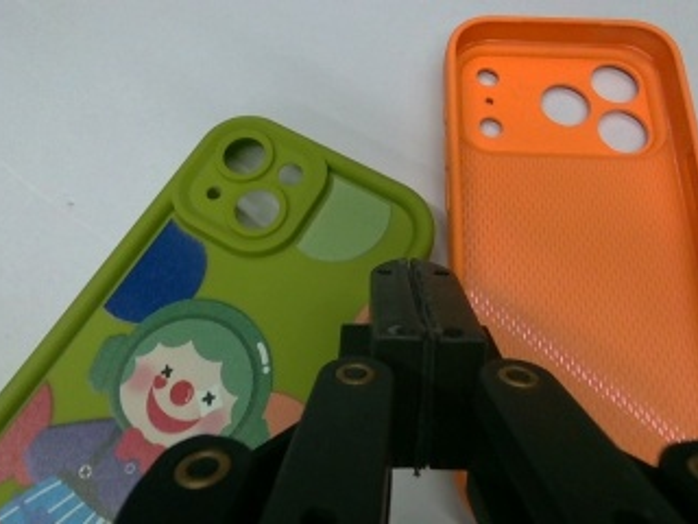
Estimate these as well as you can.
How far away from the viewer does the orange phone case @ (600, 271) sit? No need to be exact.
The orange phone case @ (600, 271) sits about 0.13 m away.
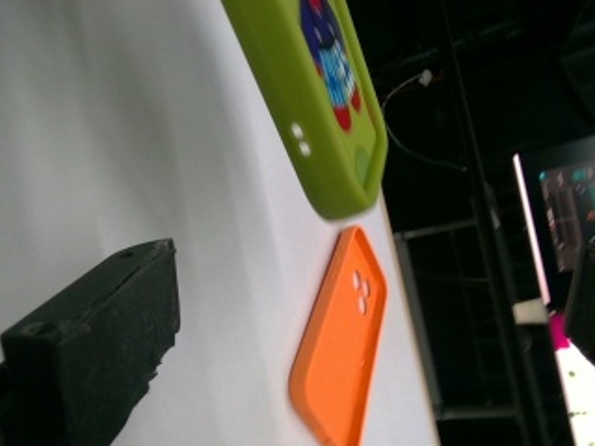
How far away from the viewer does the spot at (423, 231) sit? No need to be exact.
The spot at (423, 231) sits about 1.49 m away.
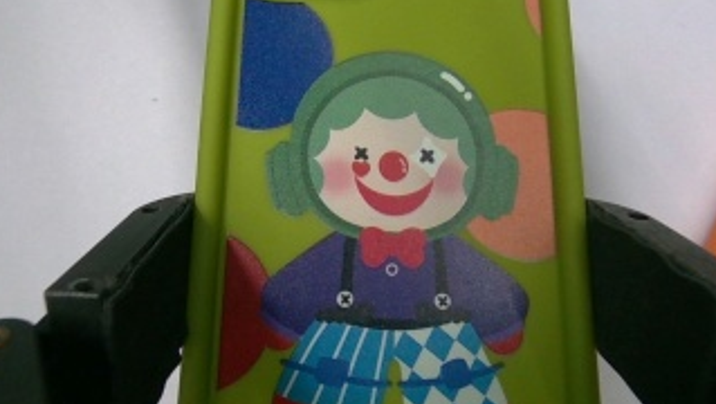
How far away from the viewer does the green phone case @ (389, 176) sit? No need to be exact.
The green phone case @ (389, 176) sits about 0.08 m away.
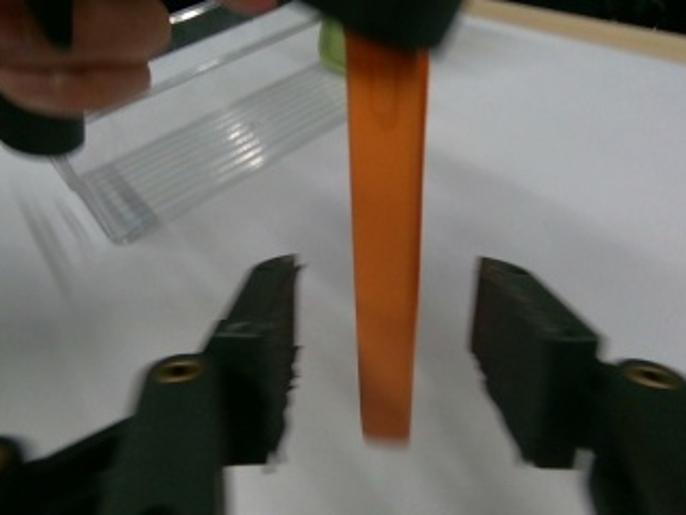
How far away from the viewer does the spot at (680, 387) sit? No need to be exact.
The spot at (680, 387) sits about 0.06 m away.
